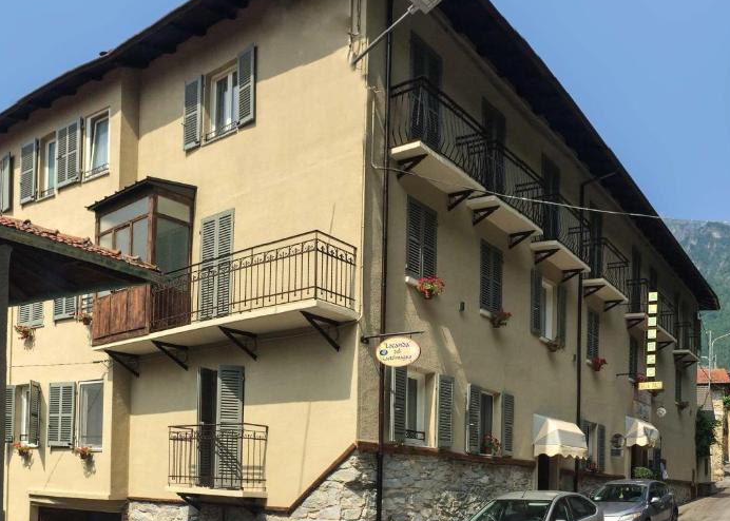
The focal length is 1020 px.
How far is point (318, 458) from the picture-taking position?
57.0 ft

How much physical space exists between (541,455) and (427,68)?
33.5ft

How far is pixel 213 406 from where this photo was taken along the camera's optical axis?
19.8 m

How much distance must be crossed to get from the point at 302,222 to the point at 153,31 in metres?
5.53

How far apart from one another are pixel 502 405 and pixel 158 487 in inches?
288

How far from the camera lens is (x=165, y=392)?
20666 millimetres

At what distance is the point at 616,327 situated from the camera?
102 feet

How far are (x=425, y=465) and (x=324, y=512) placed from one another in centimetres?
233

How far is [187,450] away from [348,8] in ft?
28.8

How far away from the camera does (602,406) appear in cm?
2878

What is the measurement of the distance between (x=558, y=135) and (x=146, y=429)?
41.1 feet

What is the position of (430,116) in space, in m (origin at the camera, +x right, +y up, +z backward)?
(1.24, 2.70, -19.14)

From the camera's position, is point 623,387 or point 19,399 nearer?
point 19,399

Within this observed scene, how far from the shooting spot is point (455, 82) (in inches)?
812

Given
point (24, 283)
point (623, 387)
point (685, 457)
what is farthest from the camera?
point (685, 457)

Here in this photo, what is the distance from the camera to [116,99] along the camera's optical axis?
22733 millimetres

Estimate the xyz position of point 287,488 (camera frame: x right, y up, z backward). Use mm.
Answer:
(-1341, -3949, -17785)

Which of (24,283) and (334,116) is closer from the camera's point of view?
(24,283)

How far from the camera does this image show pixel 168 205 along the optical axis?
20301 mm

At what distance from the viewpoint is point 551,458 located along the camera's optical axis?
25069 millimetres

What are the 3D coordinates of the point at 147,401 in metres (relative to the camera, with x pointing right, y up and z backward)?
(-4.49, -2.90, -21.17)

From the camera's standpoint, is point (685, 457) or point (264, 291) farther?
point (685, 457)

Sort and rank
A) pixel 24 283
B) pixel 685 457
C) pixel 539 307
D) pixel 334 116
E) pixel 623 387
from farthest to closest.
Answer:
1. pixel 685 457
2. pixel 623 387
3. pixel 539 307
4. pixel 334 116
5. pixel 24 283
